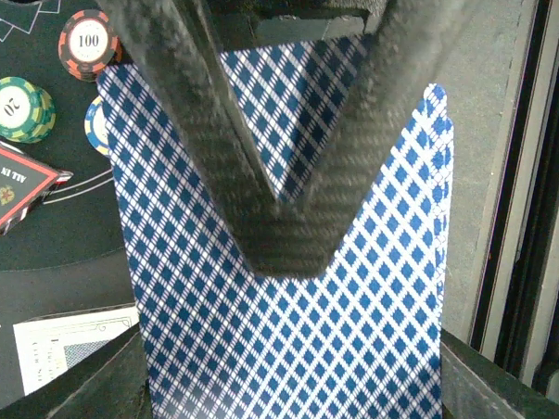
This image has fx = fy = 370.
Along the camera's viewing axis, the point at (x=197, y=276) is 7.3 cm out.
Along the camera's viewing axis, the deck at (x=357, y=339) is 7.1 cm out.
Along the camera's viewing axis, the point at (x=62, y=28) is 24.7 cm out.
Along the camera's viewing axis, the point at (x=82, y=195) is 24.7 cm out.
